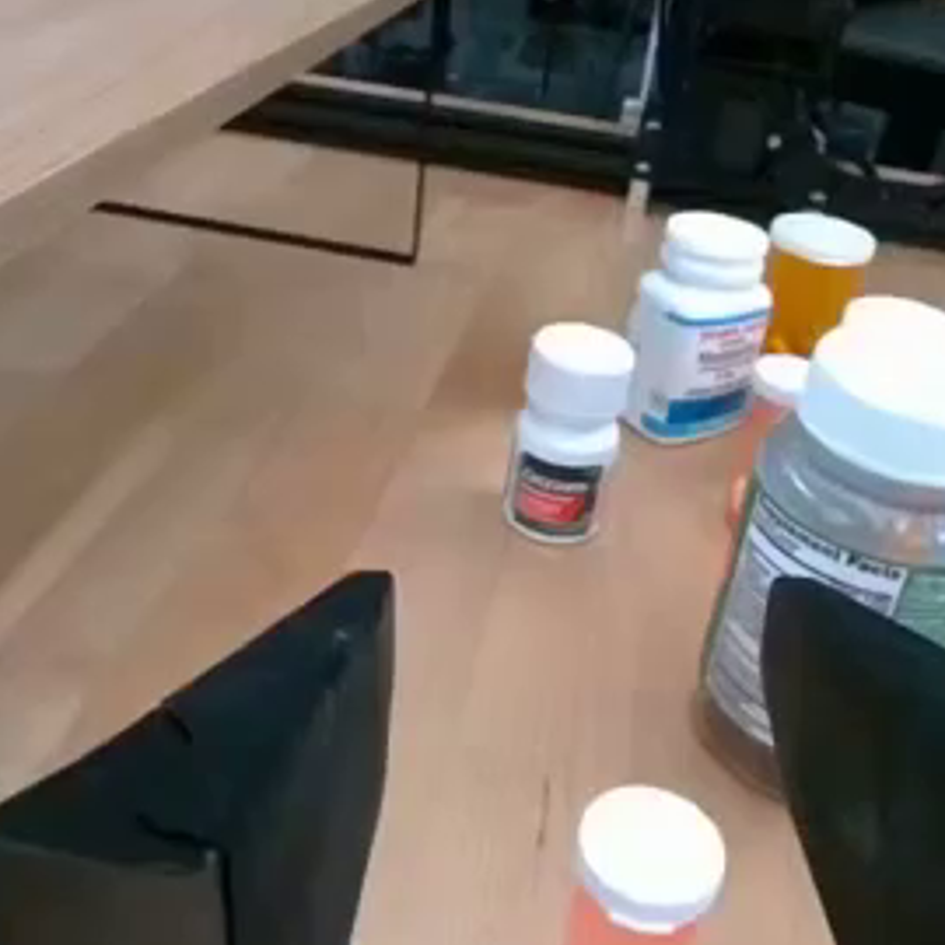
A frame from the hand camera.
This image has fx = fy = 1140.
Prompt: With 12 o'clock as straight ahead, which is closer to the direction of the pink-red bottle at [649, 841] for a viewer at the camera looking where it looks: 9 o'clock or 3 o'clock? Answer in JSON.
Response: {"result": "3 o'clock"}

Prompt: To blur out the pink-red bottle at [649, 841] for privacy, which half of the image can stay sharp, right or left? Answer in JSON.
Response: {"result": "left"}

